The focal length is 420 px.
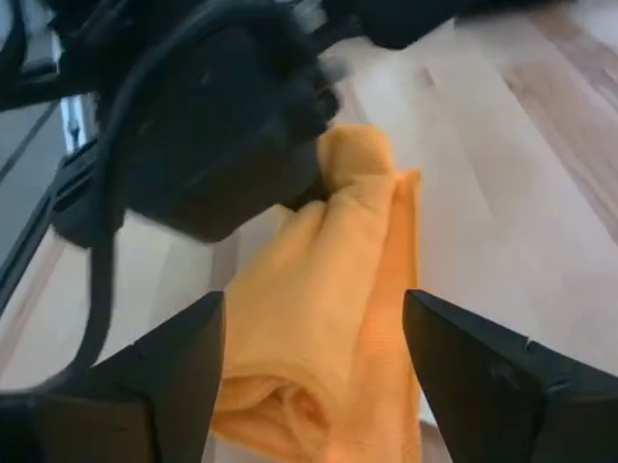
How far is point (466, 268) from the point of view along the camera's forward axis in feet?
0.647

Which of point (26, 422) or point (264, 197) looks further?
point (264, 197)

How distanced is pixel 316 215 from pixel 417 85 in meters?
0.158

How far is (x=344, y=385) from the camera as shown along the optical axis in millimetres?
136

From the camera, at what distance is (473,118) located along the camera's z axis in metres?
0.272

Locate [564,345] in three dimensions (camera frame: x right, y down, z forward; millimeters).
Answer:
(97, 44, 167)

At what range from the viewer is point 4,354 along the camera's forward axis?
20.6 cm

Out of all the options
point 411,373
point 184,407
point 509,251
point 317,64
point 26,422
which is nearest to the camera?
point 26,422

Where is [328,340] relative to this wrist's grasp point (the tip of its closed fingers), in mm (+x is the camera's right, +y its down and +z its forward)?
(5, 18, 34)

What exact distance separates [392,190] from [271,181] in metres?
0.118

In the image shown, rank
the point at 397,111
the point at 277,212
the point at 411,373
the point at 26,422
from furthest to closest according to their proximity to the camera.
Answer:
the point at 397,111, the point at 277,212, the point at 411,373, the point at 26,422

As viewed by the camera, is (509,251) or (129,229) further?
(129,229)

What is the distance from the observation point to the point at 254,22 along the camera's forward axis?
0.305 ft

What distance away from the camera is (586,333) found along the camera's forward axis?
169 mm

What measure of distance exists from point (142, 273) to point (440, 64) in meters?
0.260

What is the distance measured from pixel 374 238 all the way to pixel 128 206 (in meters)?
0.119

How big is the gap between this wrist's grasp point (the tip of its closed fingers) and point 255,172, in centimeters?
3.8

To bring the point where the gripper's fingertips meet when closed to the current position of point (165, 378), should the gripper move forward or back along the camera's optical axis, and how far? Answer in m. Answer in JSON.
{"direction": "back", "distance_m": 0.048}

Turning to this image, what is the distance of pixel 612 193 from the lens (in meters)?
0.214

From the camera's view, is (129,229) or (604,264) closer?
(604,264)

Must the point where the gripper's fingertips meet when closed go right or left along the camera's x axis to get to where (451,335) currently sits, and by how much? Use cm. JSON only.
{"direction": "right", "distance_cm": 2.7}

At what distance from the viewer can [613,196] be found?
0.697ft

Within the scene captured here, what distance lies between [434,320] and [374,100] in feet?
0.796

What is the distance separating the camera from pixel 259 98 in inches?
4.02

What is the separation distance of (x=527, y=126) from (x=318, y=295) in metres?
0.183

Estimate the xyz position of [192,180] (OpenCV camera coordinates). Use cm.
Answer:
(-3.0, -1.3, 10.5)

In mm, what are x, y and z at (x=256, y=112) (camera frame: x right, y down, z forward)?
(-13, -30, 103)
